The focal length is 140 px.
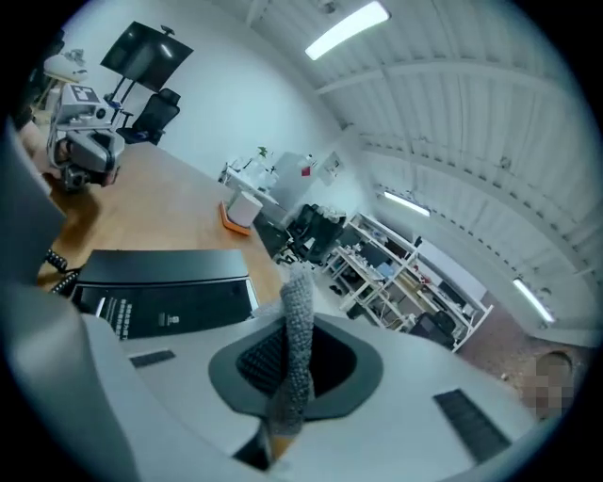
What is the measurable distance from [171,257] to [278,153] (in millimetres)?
2464

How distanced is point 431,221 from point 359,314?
276.0 cm

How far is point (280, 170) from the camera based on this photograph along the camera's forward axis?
6.812 feet

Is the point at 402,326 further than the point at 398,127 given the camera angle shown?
Yes

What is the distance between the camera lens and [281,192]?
2.20m

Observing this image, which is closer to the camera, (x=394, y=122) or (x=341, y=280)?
(x=394, y=122)

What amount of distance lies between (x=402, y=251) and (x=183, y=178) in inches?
233.15

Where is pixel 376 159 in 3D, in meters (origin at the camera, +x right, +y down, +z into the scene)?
(1.618, -1.709, 2.609)

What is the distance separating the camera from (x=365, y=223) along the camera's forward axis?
365.8 centimetres

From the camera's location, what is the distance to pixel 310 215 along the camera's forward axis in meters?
2.74

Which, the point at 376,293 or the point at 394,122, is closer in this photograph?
the point at 394,122

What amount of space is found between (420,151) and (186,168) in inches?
110.01

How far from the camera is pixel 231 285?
13.5cm

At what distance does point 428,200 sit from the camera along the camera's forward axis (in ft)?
7.64

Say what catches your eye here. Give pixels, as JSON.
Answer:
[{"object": "cloth", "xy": [296, 349]}, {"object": "phone", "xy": [161, 280]}]

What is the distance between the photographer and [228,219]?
0.42 metres

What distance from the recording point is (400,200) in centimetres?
255.2

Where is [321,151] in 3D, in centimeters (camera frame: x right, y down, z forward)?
(38.3, -163.7, 237.9)
